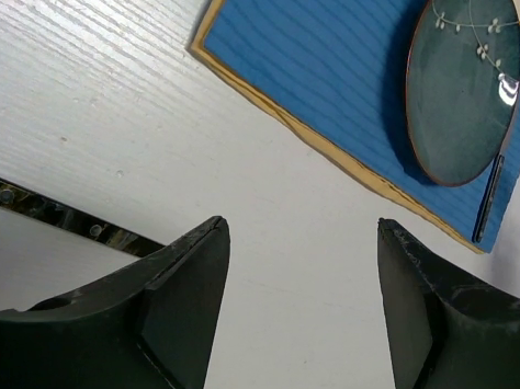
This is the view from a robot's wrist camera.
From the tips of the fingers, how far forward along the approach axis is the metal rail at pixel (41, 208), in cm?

4.4 centimetres forward.

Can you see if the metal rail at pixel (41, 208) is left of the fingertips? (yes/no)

yes

